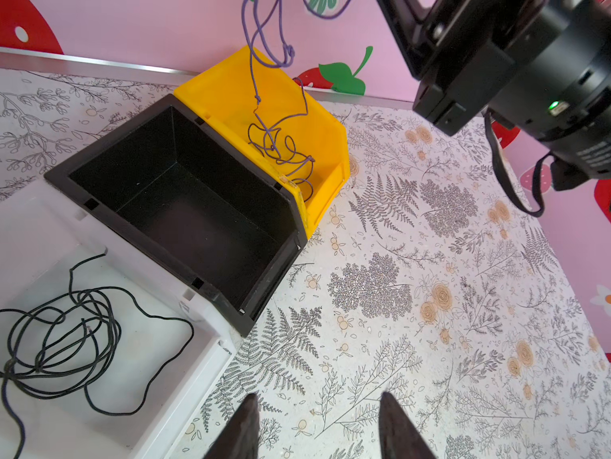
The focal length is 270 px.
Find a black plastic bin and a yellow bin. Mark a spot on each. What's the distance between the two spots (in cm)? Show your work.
Black plastic bin: at (162, 179), depth ≈ 29.4 cm
Yellow bin: at (218, 94), depth ≈ 28.9 cm
Gap in the image plane ≈ 10.5 cm
Depth gap = 29.4 - 28.9 = 0.5 cm
Distance = √(gap in the image plane² + depth gap²) = √(10.5² + 0.5²) = 10.5 cm
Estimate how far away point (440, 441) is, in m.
0.334
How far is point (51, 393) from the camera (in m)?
0.206
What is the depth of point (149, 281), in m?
0.205
